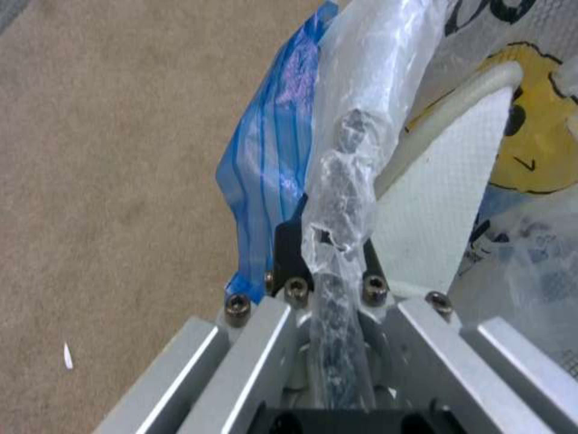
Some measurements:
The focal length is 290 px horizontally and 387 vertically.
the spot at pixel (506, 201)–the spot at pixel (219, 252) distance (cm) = 38.8
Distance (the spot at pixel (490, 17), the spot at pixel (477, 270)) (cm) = 13.7
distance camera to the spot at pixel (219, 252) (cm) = 47.6
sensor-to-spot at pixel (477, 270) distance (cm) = 22.3
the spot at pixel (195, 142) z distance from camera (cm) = 54.3
